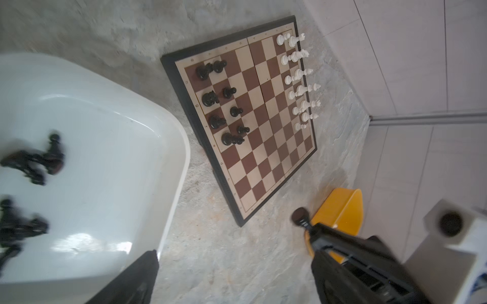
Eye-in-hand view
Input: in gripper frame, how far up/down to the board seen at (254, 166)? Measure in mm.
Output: Down: 68 millimetres
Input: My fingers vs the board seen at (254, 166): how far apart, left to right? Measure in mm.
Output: Right: 41 millimetres
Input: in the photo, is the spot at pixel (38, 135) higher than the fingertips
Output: Yes
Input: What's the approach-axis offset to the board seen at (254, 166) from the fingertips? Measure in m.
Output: 0.230 metres
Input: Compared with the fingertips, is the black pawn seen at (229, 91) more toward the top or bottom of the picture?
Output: Top
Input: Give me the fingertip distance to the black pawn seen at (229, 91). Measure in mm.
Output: 230 millimetres
